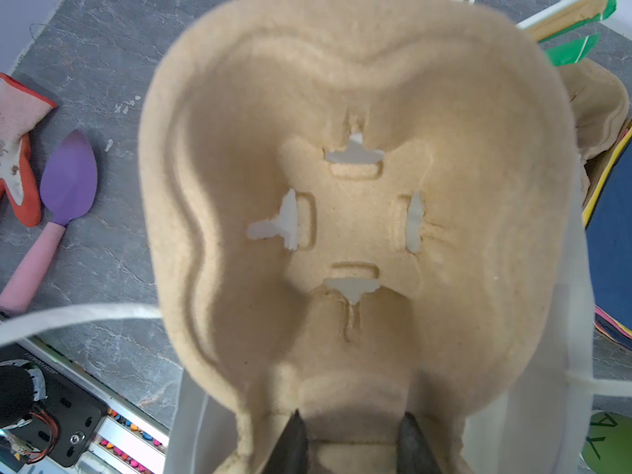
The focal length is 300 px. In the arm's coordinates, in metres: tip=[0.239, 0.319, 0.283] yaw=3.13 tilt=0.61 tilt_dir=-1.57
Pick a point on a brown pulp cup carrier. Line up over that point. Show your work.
Brown pulp cup carrier: at (283, 77)
Going straight down, the gripper lands at: (345, 431)
Offset right in the image ≈ -0.013 m
Offset up in the image ≈ 0.084 m
Image right, in the arm's axes = (cos(yaw), sin(yaw)) = (cos(3.13), sin(3.13)) = (-1.000, 0.012)
Image up, in the arm's axes = (-sin(yaw), cos(yaw)) = (-0.012, -1.000)
Move = offset right × image right + offset up × image up = -0.013 × (-1.000, 0.012) + 0.084 × (-0.012, -1.000) = (0.012, -0.084) m
New position = tip + move = (0.239, 0.319) + (0.012, -0.084) = (0.251, 0.235) m
Distance to move = √(0.012² + (-0.084)²) = 0.085 m
Lined up before moving (within 0.02 m)? 0.085 ≥ 0.02, so no
